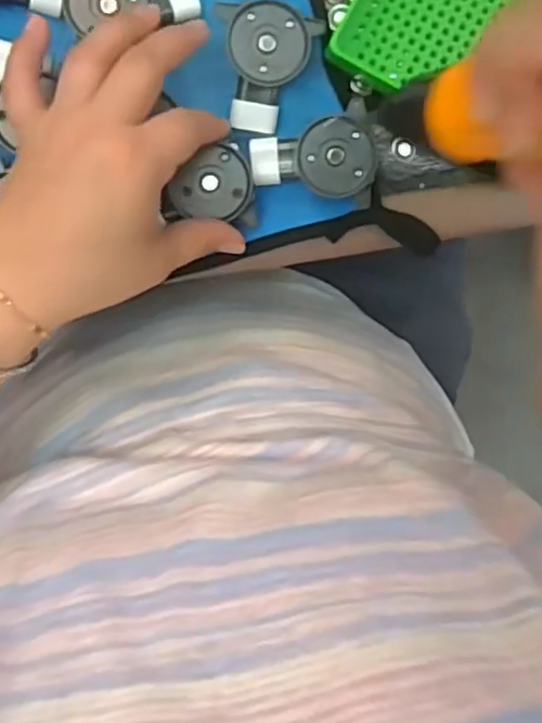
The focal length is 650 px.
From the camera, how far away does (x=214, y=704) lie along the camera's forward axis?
23.9 centimetres

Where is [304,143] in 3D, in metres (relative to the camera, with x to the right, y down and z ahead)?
(0.017, -0.114, 0.322)

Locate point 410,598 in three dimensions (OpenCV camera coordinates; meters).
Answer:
(0.052, 0.083, 0.258)

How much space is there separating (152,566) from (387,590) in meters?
0.090

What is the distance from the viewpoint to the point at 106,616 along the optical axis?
0.256 meters

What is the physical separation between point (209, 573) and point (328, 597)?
0.046 meters

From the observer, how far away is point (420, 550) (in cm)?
27.2

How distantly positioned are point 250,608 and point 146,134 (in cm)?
18.8

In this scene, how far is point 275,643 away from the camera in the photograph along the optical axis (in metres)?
0.252

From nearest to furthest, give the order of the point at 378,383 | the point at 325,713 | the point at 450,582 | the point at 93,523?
the point at 325,713 → the point at 450,582 → the point at 93,523 → the point at 378,383

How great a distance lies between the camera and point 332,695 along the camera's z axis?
0.241m

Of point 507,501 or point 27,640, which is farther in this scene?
point 507,501

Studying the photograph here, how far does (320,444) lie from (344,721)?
125 mm

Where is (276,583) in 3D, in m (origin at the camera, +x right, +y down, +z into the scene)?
(0.003, 0.080, 0.264)

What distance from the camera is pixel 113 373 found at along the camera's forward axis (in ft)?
1.215

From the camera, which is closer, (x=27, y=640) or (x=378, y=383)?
(x=27, y=640)

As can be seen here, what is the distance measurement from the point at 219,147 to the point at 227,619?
211 millimetres

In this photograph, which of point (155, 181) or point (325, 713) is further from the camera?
point (155, 181)

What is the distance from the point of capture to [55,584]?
0.891 feet

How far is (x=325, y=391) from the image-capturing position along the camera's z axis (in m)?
0.367

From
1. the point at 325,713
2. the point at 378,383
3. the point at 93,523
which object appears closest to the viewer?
the point at 325,713

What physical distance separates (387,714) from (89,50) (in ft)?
0.899

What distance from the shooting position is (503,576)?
263mm
